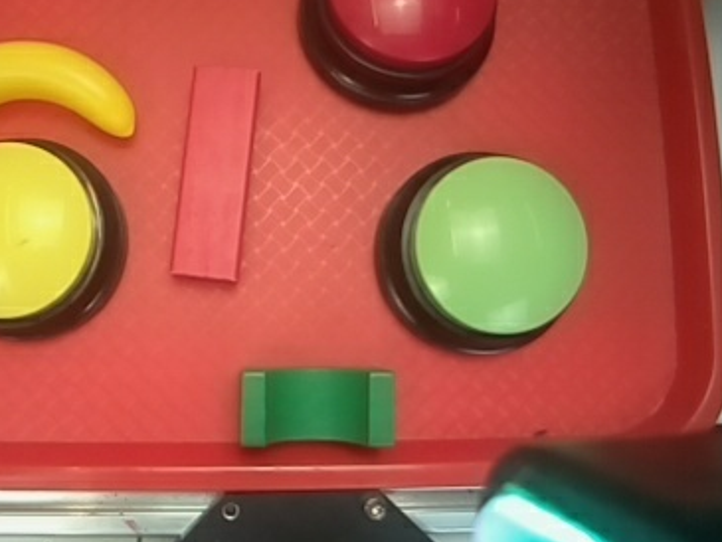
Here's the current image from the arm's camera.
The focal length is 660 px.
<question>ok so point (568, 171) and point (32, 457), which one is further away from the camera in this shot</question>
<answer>Point (568, 171)</answer>
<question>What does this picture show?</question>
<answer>It shows a red tray seen from above, holding three round push buttons, a toy banana and two coloured blocks.</answer>
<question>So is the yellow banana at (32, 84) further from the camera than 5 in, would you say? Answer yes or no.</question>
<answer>Yes</answer>
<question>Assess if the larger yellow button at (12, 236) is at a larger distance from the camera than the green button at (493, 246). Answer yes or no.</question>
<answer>No</answer>
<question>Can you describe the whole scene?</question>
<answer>A red tray with a textured surface holds yellow, red and green dome buttons on black bases, along with a yellow banana, a flat red block and a green arch-shaped block. The yellow button, the red button and the banana are partly cut off by the photo's edges. Below the tray there is a metallic strip with a black piece held by screws, and a dark blurry object with a bright teal glow sits in the lower right corner.</answer>
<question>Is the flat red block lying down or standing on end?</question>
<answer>Lying down flat</answer>
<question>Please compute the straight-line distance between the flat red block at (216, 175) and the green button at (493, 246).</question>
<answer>4.6 in</answer>
